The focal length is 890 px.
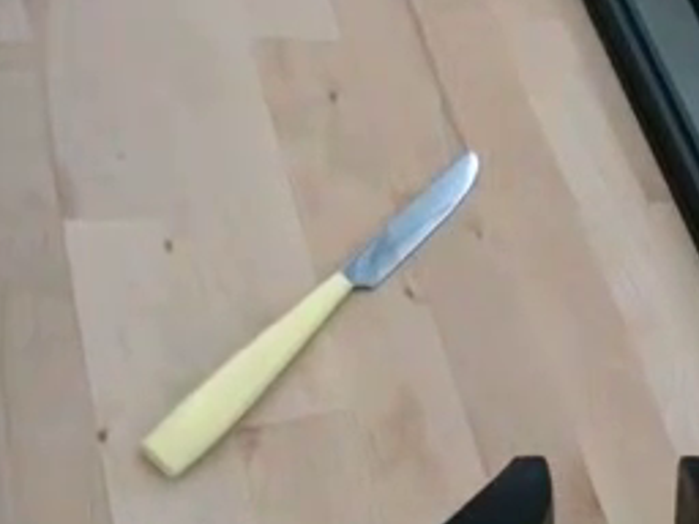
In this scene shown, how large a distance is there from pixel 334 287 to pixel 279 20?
15.5 cm

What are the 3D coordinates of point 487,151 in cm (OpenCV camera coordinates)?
(7.1, -5.6, 45.0)

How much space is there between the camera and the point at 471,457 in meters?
0.359

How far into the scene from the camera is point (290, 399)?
35.6 centimetres

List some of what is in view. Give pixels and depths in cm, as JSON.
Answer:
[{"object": "yellow-handled knife", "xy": [301, 334], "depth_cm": 36.7}]

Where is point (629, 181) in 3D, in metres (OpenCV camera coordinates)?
(0.152, -0.044, 0.465)

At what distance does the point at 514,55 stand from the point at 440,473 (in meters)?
0.251

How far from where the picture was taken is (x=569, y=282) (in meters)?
0.419

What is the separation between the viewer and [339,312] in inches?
15.05

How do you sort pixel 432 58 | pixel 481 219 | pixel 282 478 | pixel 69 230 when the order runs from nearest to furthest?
pixel 282 478 < pixel 69 230 < pixel 481 219 < pixel 432 58

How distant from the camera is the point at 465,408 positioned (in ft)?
1.216

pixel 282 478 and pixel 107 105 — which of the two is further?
pixel 107 105

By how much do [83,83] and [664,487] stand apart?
1.014 feet

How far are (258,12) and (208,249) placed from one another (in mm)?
142

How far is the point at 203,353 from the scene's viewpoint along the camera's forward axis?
1.178 feet

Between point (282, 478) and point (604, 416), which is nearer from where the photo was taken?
point (282, 478)

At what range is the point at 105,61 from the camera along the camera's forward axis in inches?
16.67

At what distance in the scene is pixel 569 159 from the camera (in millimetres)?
462
